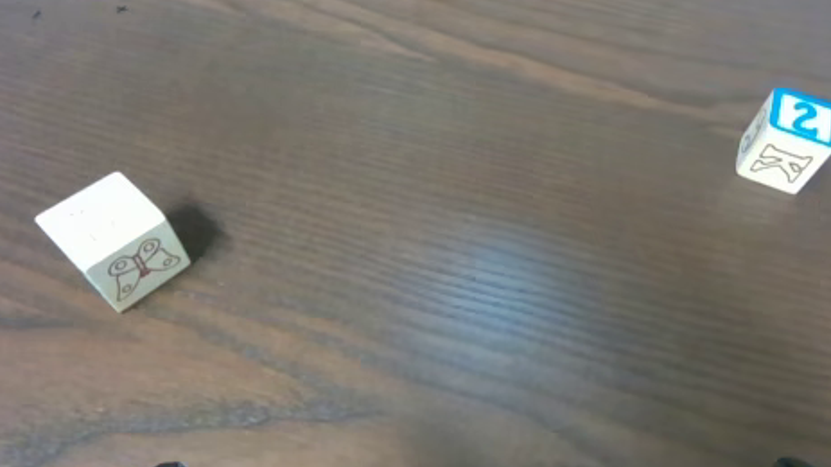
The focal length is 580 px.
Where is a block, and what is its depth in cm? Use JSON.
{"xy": [110, 230], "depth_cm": 19.1}
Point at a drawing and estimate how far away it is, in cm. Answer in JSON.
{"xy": [130, 268], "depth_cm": 19.7}
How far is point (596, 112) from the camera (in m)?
0.283
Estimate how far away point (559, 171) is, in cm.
26.1
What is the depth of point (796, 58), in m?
0.323
